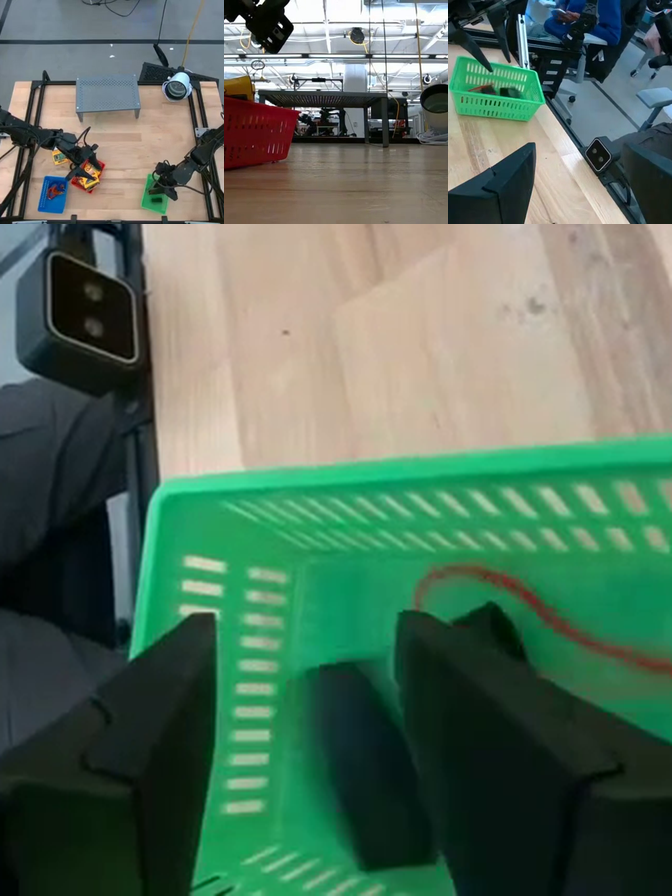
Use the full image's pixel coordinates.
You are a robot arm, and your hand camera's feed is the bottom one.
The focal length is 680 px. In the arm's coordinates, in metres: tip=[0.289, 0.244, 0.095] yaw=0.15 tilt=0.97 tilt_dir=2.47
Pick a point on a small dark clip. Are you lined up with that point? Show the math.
Small dark clip: at (357, 763)
Going straight down, the gripper lands at: (530, 669)
Error right in the picture ~ -0.050 m
Error up in the picture ~ -0.024 m
Picture right, in the arm's axes = (cos(yaw), sin(yaw)) = (cos(0.15), sin(0.15)) = (0.989, 0.149)
Picture up, in the arm's axes = (-sin(yaw), cos(yaw)) = (-0.149, 0.989)
Move = error right * picture right + error up * picture up = -0.050 * (0.989, 0.149) + (-0.024) * (-0.149, 0.989) = (-0.046, -0.031) m
New position = tip + move = (0.289, 0.244) + (-0.046, -0.031) = (0.243, 0.213) m
Distance to move = sqrt((-0.046)**2 + (-0.031)**2) = 0.055 m
Lined up (within 0.02 m)? 0.055 >= 0.02, so no
